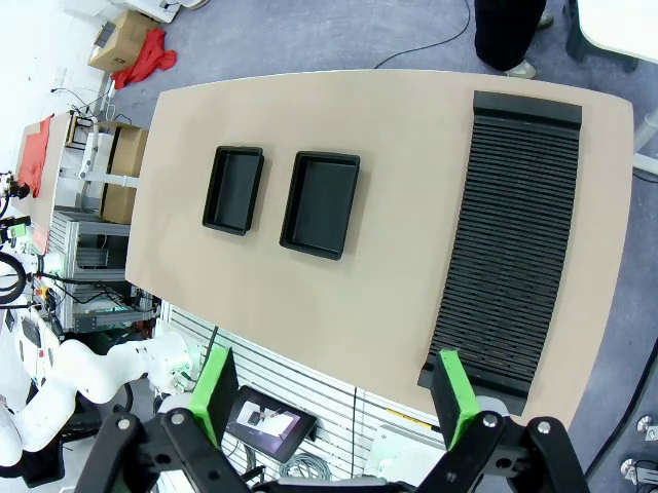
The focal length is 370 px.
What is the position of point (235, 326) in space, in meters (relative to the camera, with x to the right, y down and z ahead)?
(-0.209, 0.156, 0.802)

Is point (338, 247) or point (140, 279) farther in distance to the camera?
point (140, 279)

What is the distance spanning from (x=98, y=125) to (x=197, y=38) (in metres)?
0.943

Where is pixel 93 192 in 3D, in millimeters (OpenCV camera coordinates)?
(-1876, -513, 2483)

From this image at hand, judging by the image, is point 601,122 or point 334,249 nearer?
point 601,122

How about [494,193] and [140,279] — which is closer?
[494,193]

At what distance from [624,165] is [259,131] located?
2.375ft

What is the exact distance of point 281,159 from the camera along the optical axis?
748 millimetres

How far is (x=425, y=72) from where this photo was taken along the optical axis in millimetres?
597

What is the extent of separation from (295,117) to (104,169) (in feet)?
6.539

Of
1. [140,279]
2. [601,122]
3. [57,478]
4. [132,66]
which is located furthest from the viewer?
[132,66]

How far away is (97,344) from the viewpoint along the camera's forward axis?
2.311 meters

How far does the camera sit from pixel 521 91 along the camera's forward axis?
0.512 meters

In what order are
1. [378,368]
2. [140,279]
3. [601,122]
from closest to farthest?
[601,122] → [378,368] → [140,279]

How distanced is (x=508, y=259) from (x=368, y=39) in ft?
4.963

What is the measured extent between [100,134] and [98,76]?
127.0 centimetres

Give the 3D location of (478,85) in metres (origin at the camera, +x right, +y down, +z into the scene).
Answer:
(0.259, -0.296, 0.551)

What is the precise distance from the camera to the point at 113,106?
2.761 metres

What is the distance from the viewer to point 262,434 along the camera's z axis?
2.692 ft

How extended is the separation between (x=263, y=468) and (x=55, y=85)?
3.530 m

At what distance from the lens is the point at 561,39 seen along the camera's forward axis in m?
1.163

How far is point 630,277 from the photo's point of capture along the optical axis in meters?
1.073

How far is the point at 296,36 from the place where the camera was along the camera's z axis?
1.779 m
